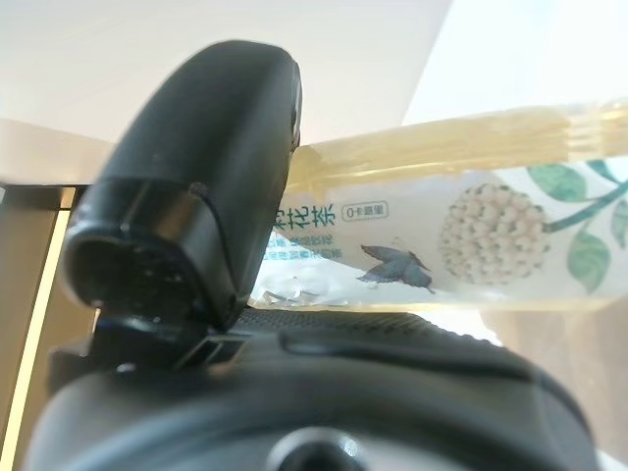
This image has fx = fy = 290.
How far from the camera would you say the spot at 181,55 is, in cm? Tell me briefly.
26.9 centimeters from the camera.

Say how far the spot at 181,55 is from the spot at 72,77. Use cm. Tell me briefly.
Around 12.4 centimeters, point to point.

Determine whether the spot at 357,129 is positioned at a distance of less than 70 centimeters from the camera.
yes

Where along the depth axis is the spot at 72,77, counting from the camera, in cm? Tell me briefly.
It's about 29.8 centimeters away.

